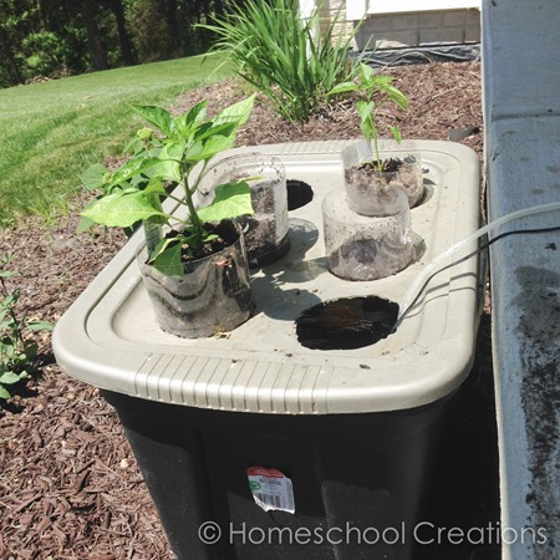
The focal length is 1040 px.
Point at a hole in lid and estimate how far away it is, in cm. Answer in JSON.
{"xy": [346, 322], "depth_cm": 114.4}
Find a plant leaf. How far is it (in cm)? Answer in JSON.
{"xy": [228, 202], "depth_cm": 107.1}
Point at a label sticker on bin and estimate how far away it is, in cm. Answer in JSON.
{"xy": [270, 489], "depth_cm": 114.1}
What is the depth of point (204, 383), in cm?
103.2
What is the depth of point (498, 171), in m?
1.075
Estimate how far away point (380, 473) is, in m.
1.076
